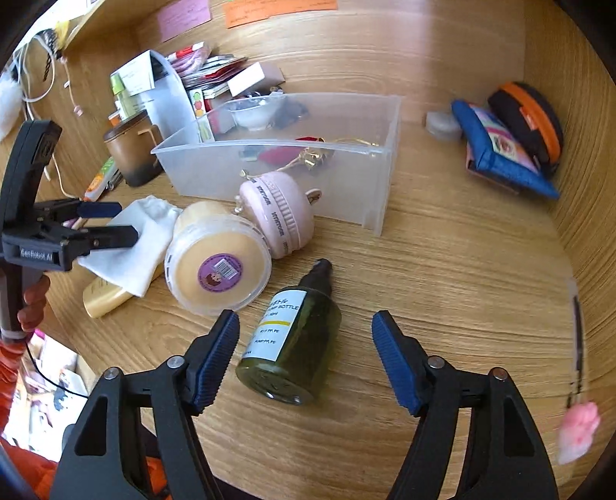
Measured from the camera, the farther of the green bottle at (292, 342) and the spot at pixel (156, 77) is the spot at pixel (156, 77).
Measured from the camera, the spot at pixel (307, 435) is 10 centimetres away.
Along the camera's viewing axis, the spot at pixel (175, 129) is 36 centimetres out.
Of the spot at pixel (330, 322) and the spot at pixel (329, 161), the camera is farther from the spot at pixel (329, 161).
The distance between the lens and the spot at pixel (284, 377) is 9 centimetres.
